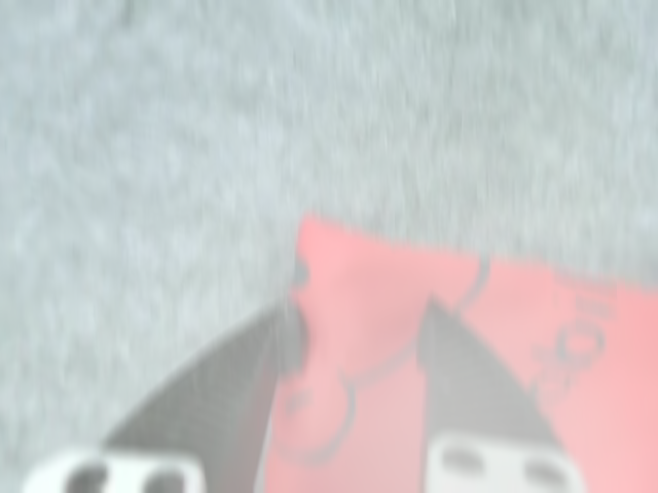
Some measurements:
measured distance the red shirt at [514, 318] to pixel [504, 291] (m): 0.01
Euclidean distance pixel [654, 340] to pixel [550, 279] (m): 0.04
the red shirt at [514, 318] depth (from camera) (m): 0.13
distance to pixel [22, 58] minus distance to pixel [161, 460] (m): 0.04
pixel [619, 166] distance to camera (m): 0.14
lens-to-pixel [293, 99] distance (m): 0.12
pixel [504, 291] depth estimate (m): 0.13
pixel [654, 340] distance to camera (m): 0.14
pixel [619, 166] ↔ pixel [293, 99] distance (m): 0.10
